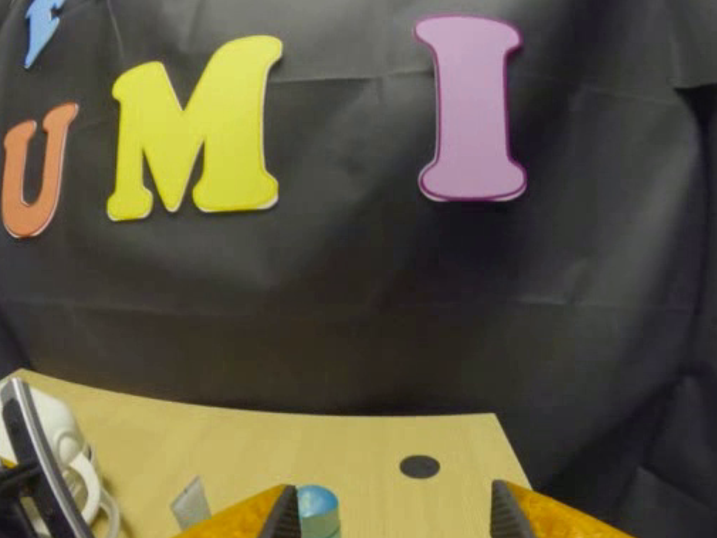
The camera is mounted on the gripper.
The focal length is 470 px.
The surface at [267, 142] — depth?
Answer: Somewhere near 28.7 in.
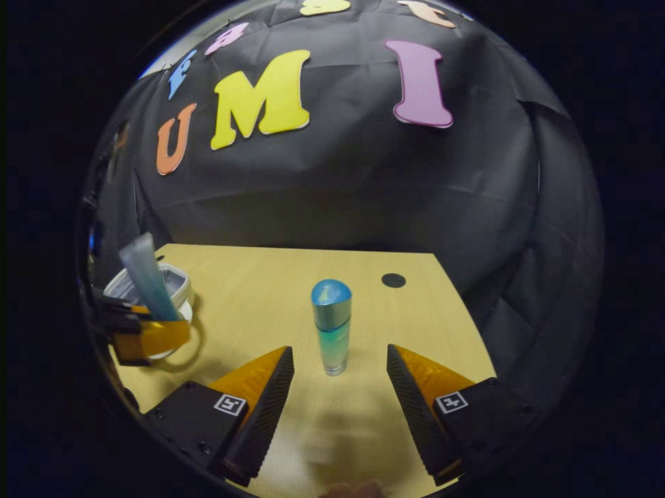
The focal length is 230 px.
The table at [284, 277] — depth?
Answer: Somewhere near 22.4 in.
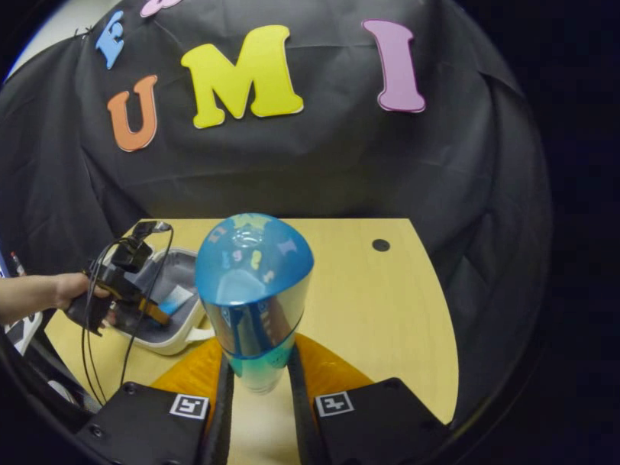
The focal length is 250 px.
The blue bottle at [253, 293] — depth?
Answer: Somewhere near 2.5 in.
